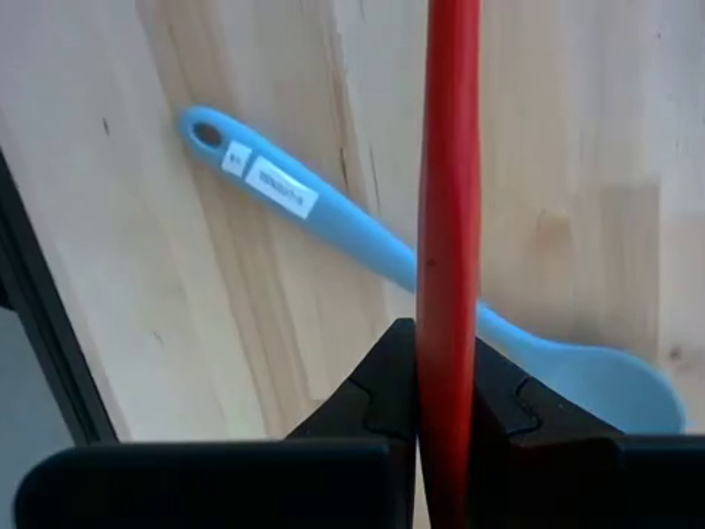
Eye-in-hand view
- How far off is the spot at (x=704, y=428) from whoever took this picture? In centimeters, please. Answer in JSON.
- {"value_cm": 24.9}
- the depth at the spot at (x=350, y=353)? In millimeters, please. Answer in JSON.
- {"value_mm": 233}
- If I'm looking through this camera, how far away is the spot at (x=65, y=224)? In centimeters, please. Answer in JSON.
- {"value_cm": 21.1}
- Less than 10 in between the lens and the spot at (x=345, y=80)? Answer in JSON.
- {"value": true}
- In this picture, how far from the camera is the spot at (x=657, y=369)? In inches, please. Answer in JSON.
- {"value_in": 9.3}
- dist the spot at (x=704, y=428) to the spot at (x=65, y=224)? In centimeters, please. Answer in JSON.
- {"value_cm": 33.5}
